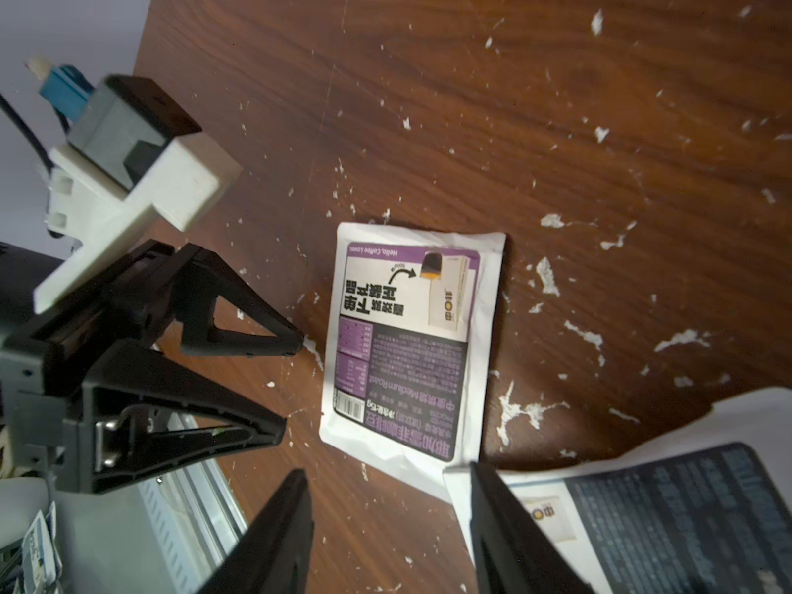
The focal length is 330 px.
1. How far do I need to slide sideways to line up with the purple pouch at (408,350) (mm)? Use signs: + is right.
+20
2. left or right of the jaws: the grey-blue pouch at (659,515)
right
3. How far forward of the tool tip is the purple pouch at (408,350), along the tool axis (mm)?
88
